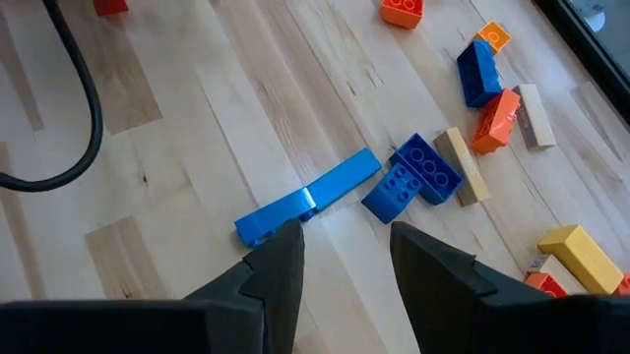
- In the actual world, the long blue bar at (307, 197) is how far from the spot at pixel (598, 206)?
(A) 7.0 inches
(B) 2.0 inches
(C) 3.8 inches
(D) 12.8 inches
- (D)
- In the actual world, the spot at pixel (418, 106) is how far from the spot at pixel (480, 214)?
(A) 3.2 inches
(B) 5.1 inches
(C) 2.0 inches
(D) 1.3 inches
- (B)
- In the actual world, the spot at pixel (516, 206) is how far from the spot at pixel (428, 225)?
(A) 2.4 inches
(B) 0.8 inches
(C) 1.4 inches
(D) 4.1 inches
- (D)
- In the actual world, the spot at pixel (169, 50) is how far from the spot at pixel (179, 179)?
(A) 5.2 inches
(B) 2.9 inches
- (A)
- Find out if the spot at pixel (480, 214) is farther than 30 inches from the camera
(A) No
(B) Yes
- (A)
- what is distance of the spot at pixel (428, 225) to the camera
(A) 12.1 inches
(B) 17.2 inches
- (A)
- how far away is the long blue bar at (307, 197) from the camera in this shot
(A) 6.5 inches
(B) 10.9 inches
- (B)
